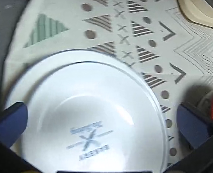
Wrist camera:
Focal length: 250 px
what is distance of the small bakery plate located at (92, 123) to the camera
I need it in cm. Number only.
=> 29.3
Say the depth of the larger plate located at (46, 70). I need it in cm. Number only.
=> 26.2
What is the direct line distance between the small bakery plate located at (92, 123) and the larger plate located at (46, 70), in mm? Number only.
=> 83
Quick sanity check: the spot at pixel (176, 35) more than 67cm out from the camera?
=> no
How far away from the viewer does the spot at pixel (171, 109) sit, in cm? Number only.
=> 38.4
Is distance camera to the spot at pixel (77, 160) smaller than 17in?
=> yes
